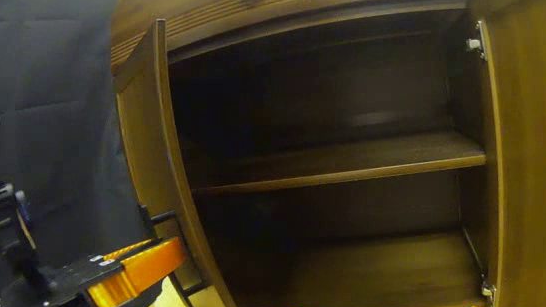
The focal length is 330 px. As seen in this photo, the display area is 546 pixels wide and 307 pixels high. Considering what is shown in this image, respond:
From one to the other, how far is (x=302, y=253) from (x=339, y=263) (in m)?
0.124

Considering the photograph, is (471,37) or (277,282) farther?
(277,282)

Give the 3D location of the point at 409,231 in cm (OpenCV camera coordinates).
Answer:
(32.4, 21.8, 70.2)

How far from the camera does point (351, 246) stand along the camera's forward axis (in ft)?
2.296

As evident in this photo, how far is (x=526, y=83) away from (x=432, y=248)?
19.32 inches

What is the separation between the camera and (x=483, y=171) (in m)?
0.359

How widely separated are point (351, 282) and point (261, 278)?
0.204 metres

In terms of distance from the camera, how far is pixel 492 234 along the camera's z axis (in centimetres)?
33.3

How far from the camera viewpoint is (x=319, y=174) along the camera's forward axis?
40.6 centimetres

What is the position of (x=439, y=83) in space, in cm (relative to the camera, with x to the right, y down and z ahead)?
(35.5, -18.4, 62.1)

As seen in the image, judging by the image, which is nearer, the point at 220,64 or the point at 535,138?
the point at 535,138

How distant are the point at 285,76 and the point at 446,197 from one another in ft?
1.640

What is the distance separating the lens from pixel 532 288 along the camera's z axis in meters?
0.224

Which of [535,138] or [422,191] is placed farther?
[422,191]

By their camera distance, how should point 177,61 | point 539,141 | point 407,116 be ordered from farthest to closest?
point 407,116 → point 177,61 → point 539,141

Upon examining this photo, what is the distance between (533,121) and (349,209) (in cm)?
57.7

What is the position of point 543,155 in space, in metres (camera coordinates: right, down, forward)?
(0.224, -0.002, 0.198)

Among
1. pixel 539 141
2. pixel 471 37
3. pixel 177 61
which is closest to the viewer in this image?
pixel 539 141

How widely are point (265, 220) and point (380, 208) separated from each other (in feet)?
1.000

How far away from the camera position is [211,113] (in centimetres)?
76.2

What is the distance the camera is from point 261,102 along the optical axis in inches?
29.85

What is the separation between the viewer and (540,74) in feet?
0.600

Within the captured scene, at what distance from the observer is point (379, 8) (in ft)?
1.090
